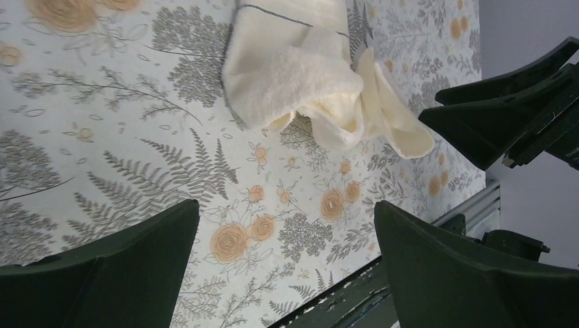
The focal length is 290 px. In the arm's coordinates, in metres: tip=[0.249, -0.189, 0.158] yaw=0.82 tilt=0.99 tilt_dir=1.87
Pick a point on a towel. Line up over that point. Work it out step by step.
Towel: at (290, 76)
Going straight down, the gripper lands at: (187, 180)
Error right in the image ≈ 0.068 m
Error up in the image ≈ 0.092 m
Image right, in the arm's axes = (cos(yaw), sin(yaw)) = (cos(0.82), sin(0.82)) = (0.682, 0.731)
Image up, in the arm's axes = (-sin(yaw), cos(yaw)) = (-0.731, 0.682)
Move = error right × image right + error up × image up = 0.068 × (0.682, 0.731) + 0.092 × (-0.731, 0.682) = (-0.021, 0.112) m
New position = tip + move = (0.249, -0.189) + (-0.021, 0.112) = (0.228, -0.077) m
Length of the move = √((-0.021)² + 0.112²) = 0.114 m
Lined up to begin with (within 0.02 m)? 0.114 ≥ 0.02, so no
